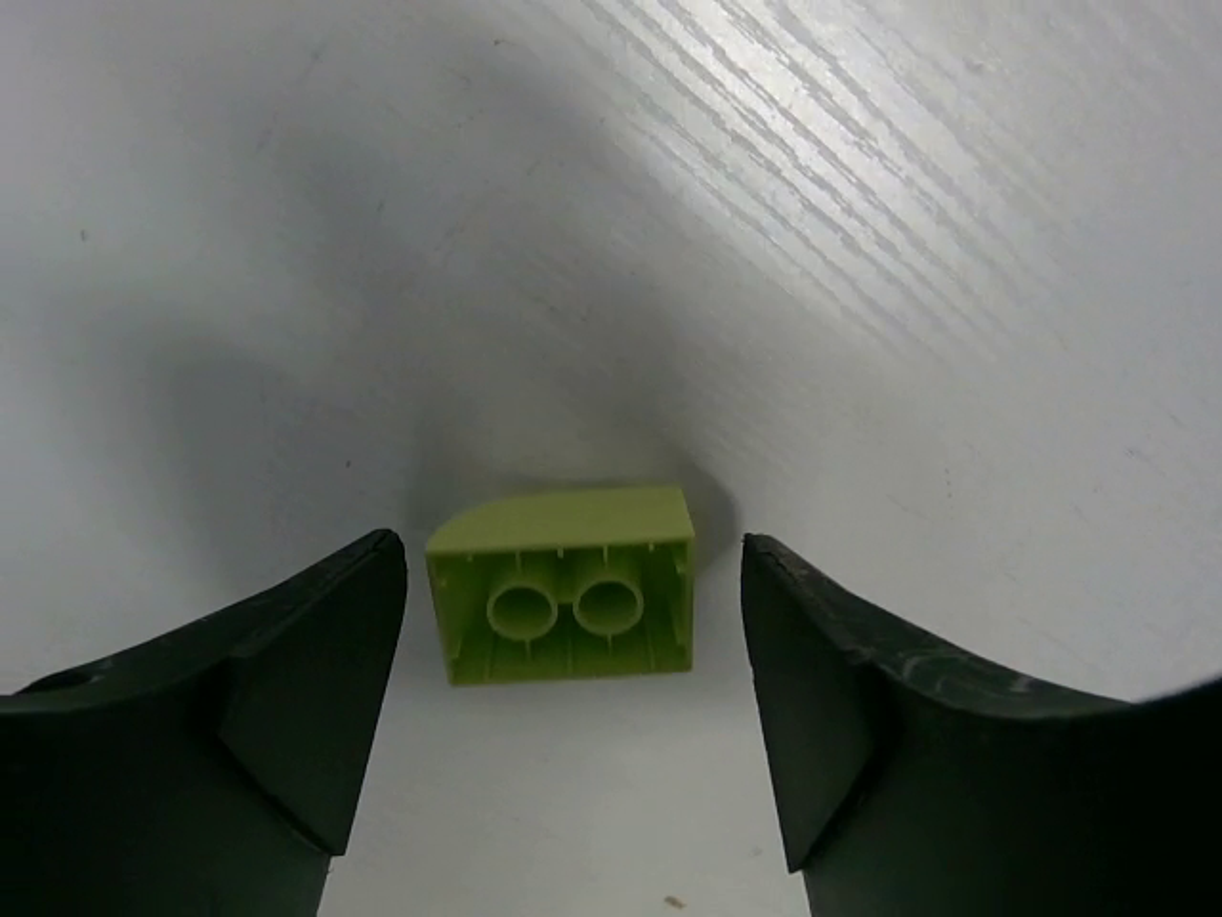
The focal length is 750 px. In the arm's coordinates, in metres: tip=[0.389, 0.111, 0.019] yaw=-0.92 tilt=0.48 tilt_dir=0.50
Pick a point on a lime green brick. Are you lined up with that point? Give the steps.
Lime green brick: pixel (566, 583)
Going straight down, the gripper lands at: (569, 549)
Gap right in the image ≈ -0.002 m
Gap up in the image ≈ -0.001 m
Image right, in the arm's axes = (cos(yaw), sin(yaw)) = (cos(-0.92), sin(-0.92)) = (0.606, -0.796)
Image up, in the arm's axes = (-sin(yaw), cos(yaw)) = (0.796, 0.606)
Move = gap right × image right + gap up × image up = -0.002 × (0.606, -0.796) + (-0.001) × (0.796, 0.606) = (-0.002, 0.001) m
New position = tip + move = (0.389, 0.111) + (-0.002, 0.001) = (0.387, 0.112) m
Distance to move = √((-0.002)² + 0.001²) = 0.002 m
Lined up (within 0.02 m)? 0.002 < 0.02, so yes
